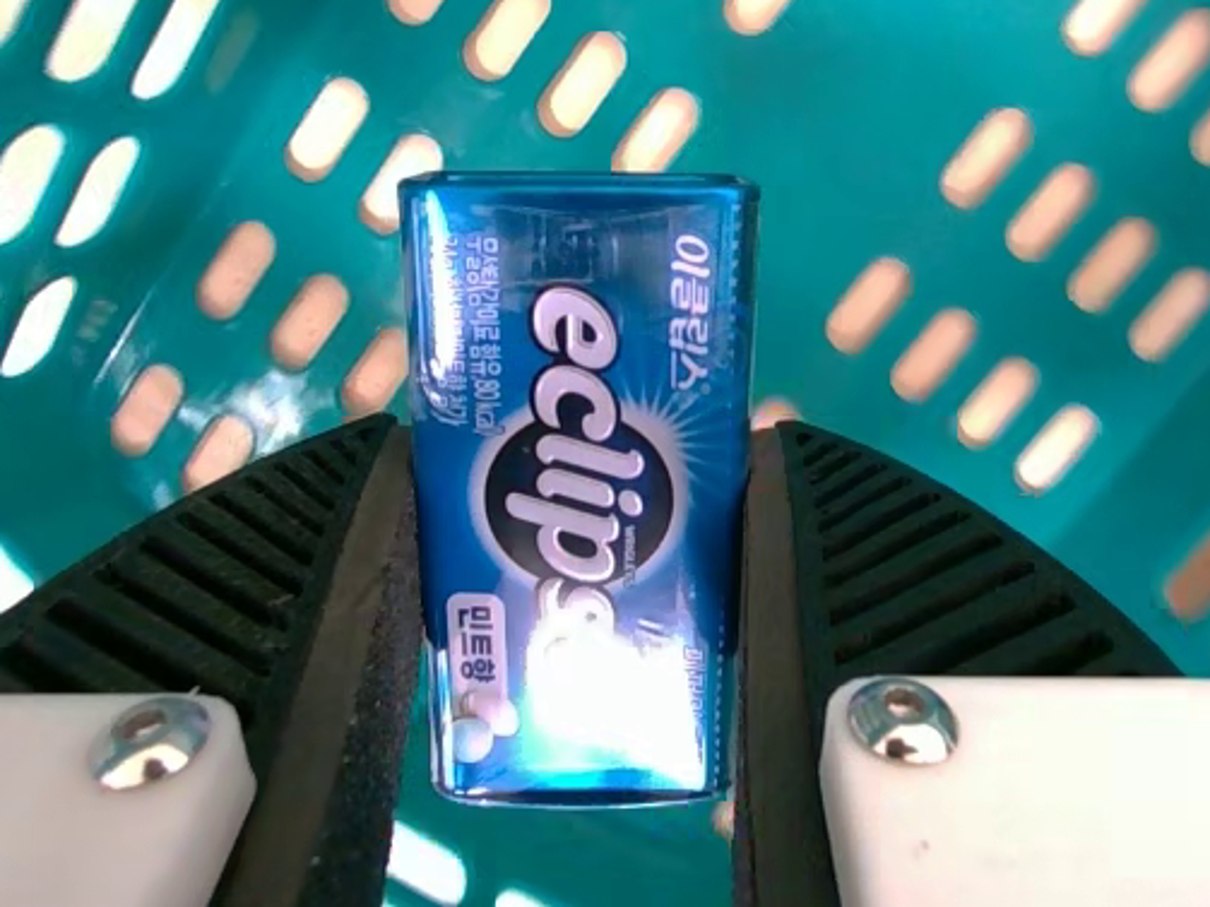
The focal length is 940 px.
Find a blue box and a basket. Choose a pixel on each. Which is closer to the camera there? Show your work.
Blue box: pixel (578, 304), depth ≈ 10.4 cm
Basket: pixel (1059, 70), depth ≈ 18.9 cm
Depths: 10.4 < 18.9
Answer: blue box
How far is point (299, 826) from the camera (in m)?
0.07
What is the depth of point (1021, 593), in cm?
8.7
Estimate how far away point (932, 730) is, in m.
0.07
